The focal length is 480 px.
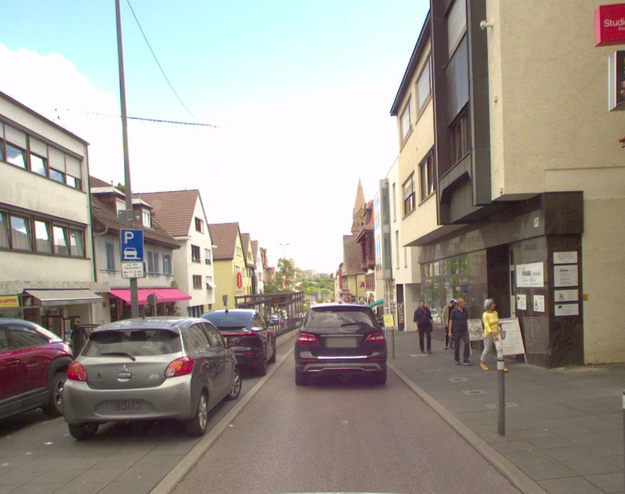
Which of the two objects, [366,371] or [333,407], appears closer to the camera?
[333,407]

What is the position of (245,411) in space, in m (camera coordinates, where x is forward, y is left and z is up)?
(7.15, 1.03, -2.49)

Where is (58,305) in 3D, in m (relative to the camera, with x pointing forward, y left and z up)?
(22.45, 11.79, -2.74)

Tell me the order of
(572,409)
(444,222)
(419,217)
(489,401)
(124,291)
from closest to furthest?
(572,409), (489,401), (444,222), (419,217), (124,291)

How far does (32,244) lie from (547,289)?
2038 cm

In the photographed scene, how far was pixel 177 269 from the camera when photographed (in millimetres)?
41709

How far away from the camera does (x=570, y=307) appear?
10072mm

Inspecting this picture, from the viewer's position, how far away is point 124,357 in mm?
5577

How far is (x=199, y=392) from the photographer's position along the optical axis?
5.73 metres

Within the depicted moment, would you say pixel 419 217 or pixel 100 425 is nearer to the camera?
pixel 100 425

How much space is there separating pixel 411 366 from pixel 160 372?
316 inches

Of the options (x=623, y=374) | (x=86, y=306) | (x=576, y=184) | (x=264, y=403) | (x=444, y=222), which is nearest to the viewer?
(x=264, y=403)

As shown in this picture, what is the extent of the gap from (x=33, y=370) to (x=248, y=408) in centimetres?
311

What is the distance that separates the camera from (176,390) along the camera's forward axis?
18.1 ft

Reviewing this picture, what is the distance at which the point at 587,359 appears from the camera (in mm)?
9939

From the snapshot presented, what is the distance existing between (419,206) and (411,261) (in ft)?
25.5

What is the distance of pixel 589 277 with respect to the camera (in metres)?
10.1

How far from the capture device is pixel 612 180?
1022cm

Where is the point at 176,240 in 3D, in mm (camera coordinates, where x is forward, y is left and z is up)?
(41886, 11568, 461)

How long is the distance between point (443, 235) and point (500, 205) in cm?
703

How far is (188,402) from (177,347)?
2.16 feet

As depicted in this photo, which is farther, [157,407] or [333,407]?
[333,407]

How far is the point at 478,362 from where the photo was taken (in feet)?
38.5
